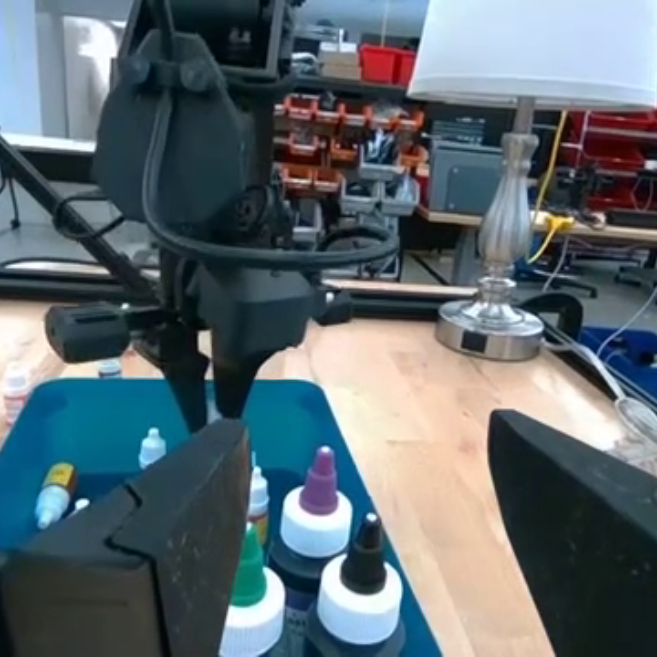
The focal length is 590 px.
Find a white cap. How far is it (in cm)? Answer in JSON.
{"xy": [358, 617], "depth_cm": 18.8}
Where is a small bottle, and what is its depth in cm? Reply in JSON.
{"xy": [53, 499], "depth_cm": 34.9}
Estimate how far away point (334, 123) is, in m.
2.174
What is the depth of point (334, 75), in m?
2.096
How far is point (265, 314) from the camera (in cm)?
29.1
